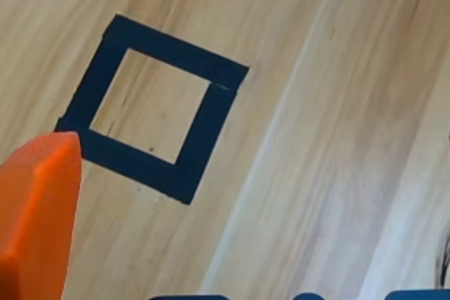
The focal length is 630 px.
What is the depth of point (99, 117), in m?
0.421
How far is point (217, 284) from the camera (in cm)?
38.9
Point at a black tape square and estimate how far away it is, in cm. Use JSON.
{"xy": [177, 181], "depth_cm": 40.8}
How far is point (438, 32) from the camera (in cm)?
43.4
